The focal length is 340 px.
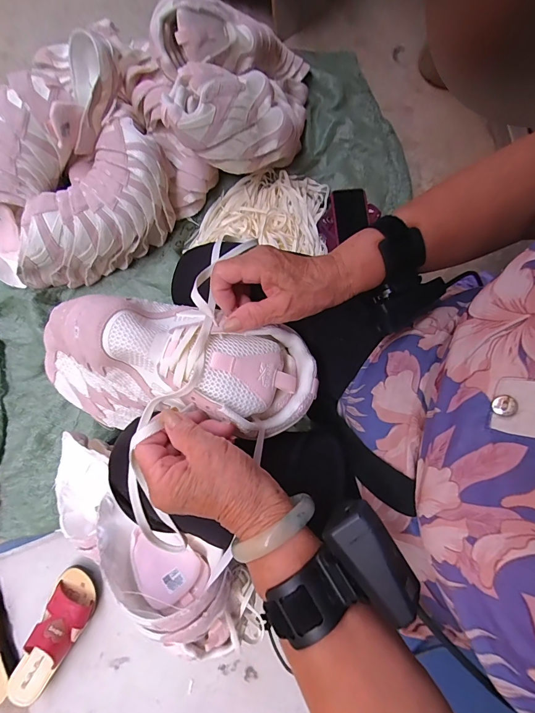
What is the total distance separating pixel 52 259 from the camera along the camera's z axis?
0.687m

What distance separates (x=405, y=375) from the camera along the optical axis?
30.4cm

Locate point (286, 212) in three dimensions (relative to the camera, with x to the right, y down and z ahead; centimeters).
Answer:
(4.4, -32.8, 78.2)

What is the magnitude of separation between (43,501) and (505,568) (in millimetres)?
802

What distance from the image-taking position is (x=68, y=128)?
0.618 m

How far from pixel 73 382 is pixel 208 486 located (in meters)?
0.246

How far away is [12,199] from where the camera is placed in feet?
2.185

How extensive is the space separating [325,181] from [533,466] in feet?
2.781

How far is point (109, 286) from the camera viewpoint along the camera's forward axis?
0.795 meters

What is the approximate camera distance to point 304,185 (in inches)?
33.64

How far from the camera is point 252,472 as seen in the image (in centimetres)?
24.2

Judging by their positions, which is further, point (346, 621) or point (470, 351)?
point (470, 351)

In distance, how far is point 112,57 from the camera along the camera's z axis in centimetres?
65.3

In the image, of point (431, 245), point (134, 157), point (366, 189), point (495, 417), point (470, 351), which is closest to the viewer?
point (495, 417)

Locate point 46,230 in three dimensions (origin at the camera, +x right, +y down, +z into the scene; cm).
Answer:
(-41.6, -23.8, 64.9)

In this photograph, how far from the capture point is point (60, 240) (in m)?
0.664

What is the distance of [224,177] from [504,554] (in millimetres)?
879

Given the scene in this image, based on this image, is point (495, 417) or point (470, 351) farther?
point (470, 351)

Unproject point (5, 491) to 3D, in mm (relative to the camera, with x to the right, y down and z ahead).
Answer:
(-538, 277, 707)

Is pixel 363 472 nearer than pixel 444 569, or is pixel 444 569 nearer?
pixel 444 569

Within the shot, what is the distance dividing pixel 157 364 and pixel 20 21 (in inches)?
45.17

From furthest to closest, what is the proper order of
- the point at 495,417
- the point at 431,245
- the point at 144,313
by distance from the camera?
the point at 144,313
the point at 431,245
the point at 495,417

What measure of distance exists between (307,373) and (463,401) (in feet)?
0.455
